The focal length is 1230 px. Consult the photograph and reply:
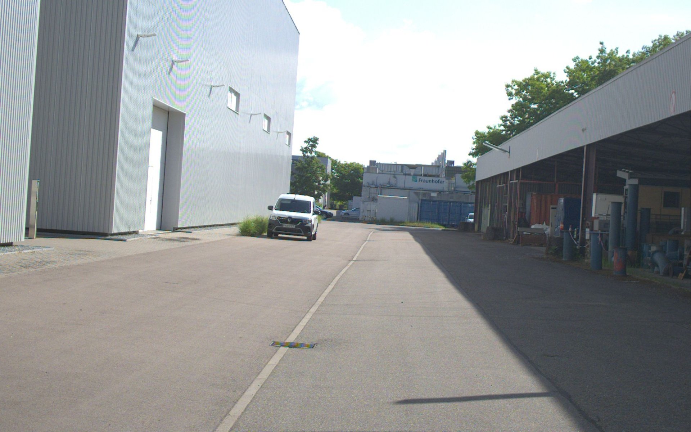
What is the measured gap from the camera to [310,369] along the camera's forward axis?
11781 millimetres

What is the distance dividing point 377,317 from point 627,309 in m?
5.23

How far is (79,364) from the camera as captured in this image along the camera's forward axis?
10717mm

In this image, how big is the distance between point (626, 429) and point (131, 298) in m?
9.91

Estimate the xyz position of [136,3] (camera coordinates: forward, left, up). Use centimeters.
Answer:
(3505, 587, 588)

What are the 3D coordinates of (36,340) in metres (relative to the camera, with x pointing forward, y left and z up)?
(11.96, 2.98, -1.24)

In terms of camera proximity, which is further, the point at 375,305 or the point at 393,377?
the point at 375,305

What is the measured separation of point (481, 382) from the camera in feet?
35.9

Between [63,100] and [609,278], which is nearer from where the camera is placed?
[609,278]

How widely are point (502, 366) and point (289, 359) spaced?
2173 mm

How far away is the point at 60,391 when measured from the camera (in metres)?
9.21

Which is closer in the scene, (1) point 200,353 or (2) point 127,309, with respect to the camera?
(1) point 200,353

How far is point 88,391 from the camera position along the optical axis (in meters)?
9.34

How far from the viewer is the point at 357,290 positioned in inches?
899

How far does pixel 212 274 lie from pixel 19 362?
1316cm

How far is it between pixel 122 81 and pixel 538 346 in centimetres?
2327

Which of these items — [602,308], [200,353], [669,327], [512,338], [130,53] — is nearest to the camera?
[200,353]

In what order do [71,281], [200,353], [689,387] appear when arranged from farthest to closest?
[71,281], [200,353], [689,387]

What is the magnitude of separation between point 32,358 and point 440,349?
4.68m

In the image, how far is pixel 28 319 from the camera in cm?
1363

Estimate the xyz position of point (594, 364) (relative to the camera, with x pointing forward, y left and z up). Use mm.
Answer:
(12600, -2561, -1547)

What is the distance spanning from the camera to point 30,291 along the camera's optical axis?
16671mm

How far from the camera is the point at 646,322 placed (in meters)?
18.0
